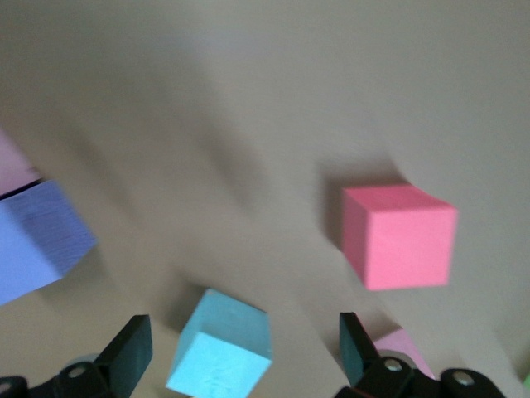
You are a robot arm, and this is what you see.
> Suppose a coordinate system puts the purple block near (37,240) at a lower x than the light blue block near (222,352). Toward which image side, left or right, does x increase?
right
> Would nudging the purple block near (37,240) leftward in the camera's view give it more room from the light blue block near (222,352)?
yes
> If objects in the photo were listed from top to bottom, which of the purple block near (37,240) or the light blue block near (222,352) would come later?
the light blue block
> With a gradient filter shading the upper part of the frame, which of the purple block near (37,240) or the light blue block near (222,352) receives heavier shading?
the purple block
